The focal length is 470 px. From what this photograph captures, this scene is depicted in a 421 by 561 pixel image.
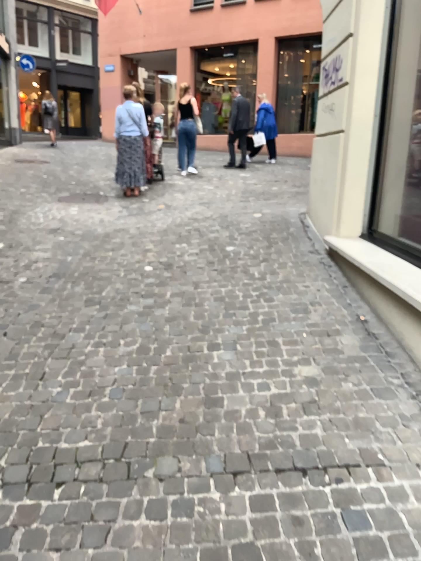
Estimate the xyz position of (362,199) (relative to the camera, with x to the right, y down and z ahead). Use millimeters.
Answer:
(1272, -626, 3930)

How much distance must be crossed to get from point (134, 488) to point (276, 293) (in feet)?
6.43

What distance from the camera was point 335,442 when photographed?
1.96 meters

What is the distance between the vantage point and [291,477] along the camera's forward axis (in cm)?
179

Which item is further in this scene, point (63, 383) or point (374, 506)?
point (63, 383)

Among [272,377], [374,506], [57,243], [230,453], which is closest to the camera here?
[374,506]

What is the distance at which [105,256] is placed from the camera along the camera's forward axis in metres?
4.44

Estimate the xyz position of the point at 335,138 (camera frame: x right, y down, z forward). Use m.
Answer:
(1.13, -1.23, 4.23)

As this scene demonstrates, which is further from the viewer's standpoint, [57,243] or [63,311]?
[57,243]

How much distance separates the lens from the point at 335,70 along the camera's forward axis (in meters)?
4.18

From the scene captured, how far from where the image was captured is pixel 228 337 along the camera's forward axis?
284cm

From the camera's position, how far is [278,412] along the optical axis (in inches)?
85.2

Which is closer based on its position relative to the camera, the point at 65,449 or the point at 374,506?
the point at 374,506

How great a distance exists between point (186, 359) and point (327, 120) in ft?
9.42

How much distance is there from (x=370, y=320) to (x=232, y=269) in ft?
4.24

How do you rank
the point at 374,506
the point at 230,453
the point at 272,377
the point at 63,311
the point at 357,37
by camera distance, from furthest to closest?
the point at 357,37 → the point at 63,311 → the point at 272,377 → the point at 230,453 → the point at 374,506

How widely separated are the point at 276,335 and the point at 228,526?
1393 mm

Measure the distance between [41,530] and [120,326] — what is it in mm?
1544

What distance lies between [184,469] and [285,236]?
10.6ft

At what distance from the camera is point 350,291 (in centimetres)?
343

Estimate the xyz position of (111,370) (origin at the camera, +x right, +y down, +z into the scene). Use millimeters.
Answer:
(-529, 520, 2543)

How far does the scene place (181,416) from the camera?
2.15m

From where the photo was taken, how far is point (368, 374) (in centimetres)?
242
